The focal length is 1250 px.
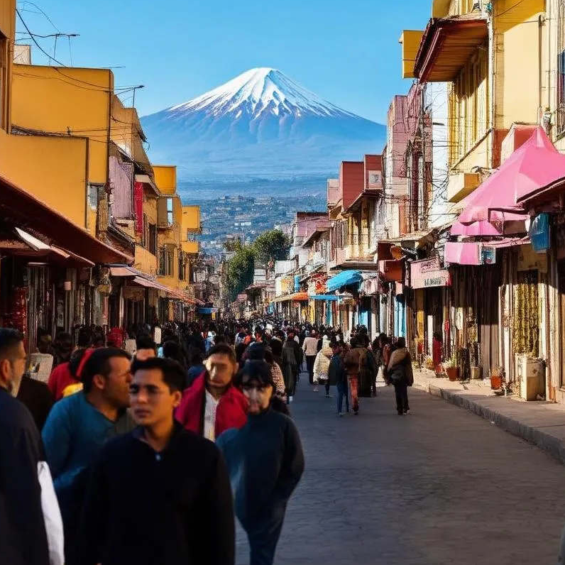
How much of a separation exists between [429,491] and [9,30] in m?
12.3

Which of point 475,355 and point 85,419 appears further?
point 475,355

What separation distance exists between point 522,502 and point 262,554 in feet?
15.8

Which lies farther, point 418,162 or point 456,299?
point 418,162

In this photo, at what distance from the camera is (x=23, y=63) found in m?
37.0

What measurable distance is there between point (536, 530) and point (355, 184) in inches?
2136

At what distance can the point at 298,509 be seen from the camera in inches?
451

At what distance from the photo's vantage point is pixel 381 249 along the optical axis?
45499 millimetres

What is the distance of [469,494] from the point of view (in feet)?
40.1

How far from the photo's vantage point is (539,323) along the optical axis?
78.6ft

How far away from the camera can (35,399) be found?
25.6 feet

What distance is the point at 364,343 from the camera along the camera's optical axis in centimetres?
2613

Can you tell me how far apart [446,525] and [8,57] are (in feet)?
45.4

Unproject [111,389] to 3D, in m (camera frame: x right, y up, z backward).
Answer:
(-0.88, -0.55, -6.48)

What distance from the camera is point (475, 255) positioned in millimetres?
27217

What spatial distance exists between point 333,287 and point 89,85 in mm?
23522

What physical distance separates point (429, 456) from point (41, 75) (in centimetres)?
2241

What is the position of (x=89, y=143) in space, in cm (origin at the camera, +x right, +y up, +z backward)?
(-443, 319, -2863)

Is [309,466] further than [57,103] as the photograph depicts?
No

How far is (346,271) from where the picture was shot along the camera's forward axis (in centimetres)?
5670

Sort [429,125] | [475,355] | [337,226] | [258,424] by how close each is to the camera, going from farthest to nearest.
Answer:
[337,226] > [429,125] > [475,355] > [258,424]

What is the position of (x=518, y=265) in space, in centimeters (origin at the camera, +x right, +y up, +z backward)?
(489, 35, -2600)

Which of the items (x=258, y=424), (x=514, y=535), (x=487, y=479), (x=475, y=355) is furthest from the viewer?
(x=475, y=355)
